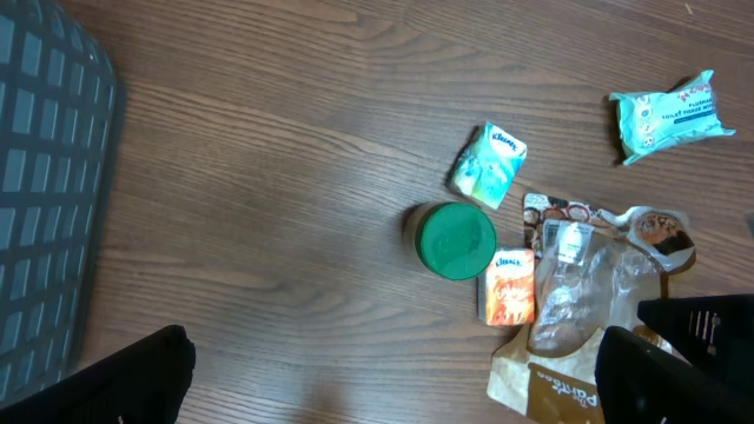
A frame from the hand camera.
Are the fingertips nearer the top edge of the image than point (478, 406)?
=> Yes.
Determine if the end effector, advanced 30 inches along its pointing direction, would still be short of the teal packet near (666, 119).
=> no
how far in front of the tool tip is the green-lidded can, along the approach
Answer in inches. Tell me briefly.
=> Roughly 8.0 inches.
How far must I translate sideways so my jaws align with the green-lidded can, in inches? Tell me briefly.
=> Roughly 2.4 inches to the right for the green-lidded can.
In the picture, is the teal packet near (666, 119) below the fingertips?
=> No.
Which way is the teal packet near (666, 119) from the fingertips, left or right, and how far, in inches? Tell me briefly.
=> Approximately 11.7 inches to the right.
